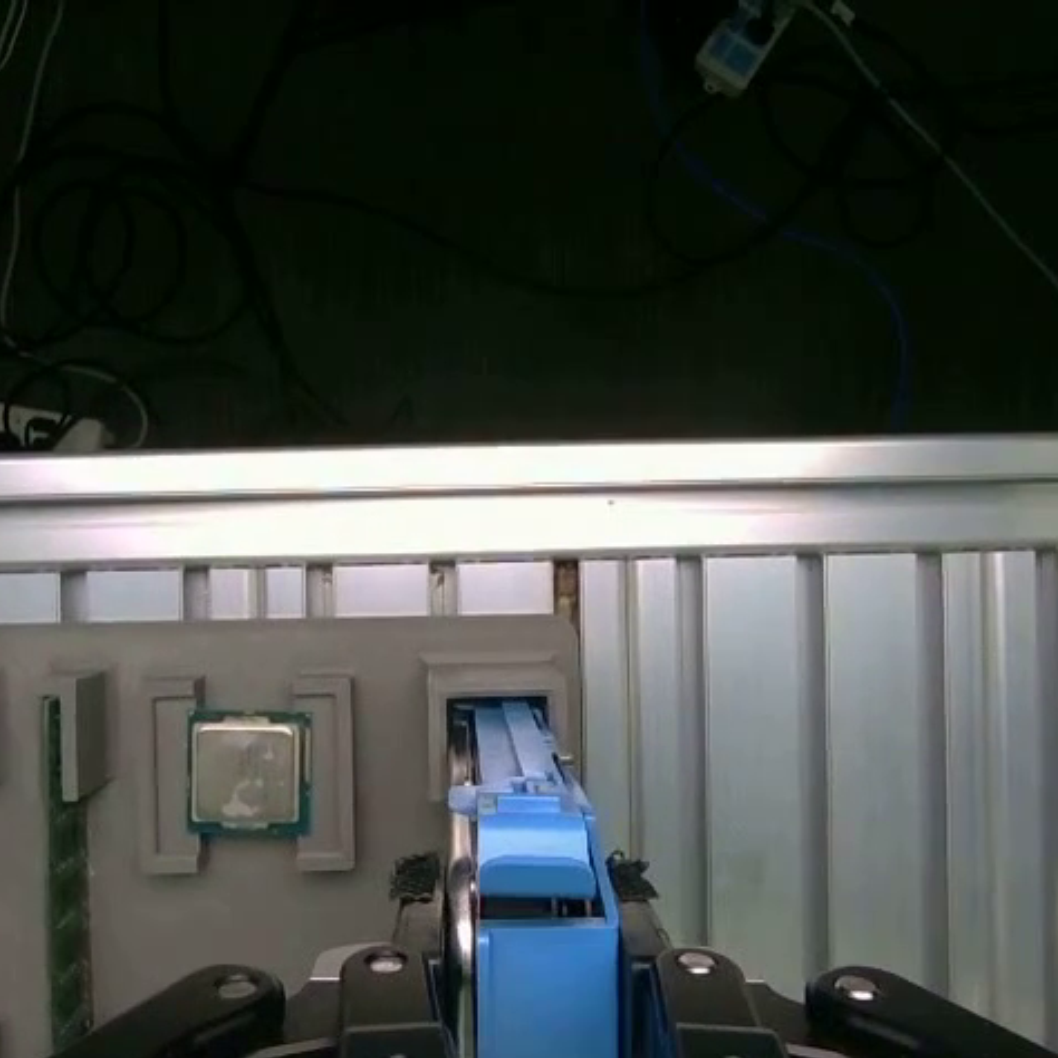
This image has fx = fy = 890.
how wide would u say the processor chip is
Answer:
1.4 inches
